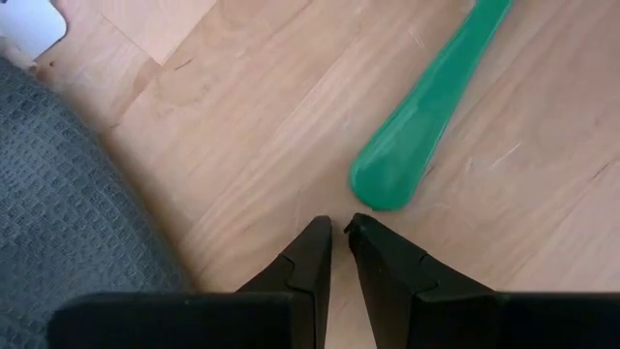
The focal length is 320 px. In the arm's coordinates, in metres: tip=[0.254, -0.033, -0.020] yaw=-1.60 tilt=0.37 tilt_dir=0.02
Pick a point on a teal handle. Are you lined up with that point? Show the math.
Teal handle: pixel (388, 168)
Where the gripper would land: (341, 232)
Offset right in the picture: about 0.015 m
Offset up in the picture: about 0.021 m
Picture right, in the arm's axes = (cos(yaw), sin(yaw)) = (cos(-1.60), sin(-1.60)) = (-0.029, -1.000)
Picture up, in the arm's axes = (-sin(yaw), cos(yaw)) = (1.000, -0.029)
Move = offset right * picture right + offset up * picture up = 0.015 * (-0.029, -1.000) + 0.021 * (1.000, -0.029) = (0.021, -0.016) m
Target = tip + move = (0.254, -0.033) + (0.021, -0.016) = (0.275, -0.049) m
Length of the move = sqrt(0.021^2 + (-0.016)^2) = 0.026 m
Lined up (within 0.02 m)? 0.026 >= 0.02, so no
